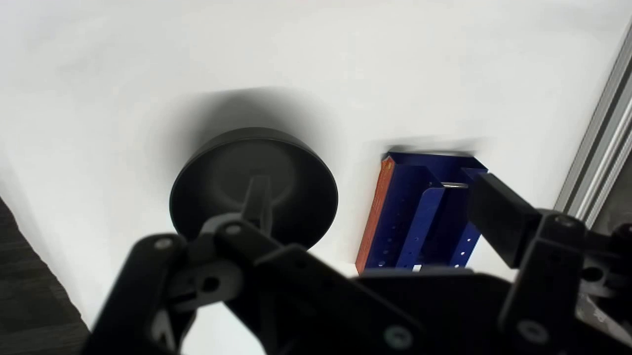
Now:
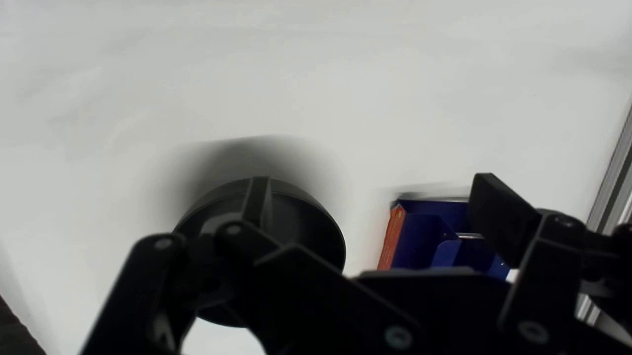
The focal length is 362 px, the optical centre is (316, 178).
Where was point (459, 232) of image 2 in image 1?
[444, 182]
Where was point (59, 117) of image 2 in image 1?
[68, 66]
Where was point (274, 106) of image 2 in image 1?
[272, 58]
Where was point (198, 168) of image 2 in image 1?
[200, 118]
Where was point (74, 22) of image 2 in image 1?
out of view
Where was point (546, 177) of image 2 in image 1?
[530, 133]
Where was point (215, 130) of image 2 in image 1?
[215, 81]
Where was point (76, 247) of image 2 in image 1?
[88, 191]
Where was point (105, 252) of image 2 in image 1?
[115, 196]
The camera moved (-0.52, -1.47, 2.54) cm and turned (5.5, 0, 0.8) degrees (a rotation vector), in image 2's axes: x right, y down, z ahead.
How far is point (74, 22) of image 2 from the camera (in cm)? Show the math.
Match in image 1: out of view, so can't triangulate
Estimated depth ≈ 29.2 cm
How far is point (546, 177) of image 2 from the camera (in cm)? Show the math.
Match in image 1: (530, 133)
Lens distortion: small
Without the rotation = (530, 133) rotated by (-5.5, 0, -0.8) degrees = (528, 165)
Parallax in x = 528 − 546 = -18 px
Pixels from centre = 528 − 316 = 212 px
Depth = (focal length × move right − pixels from centre × move ahead) / parallax = (362 × (-0.52) − 212 × 2.54) / (-18) = (-188.24 − 538.48) / (-18) = -726.72 / (-18) = 40.4 cm
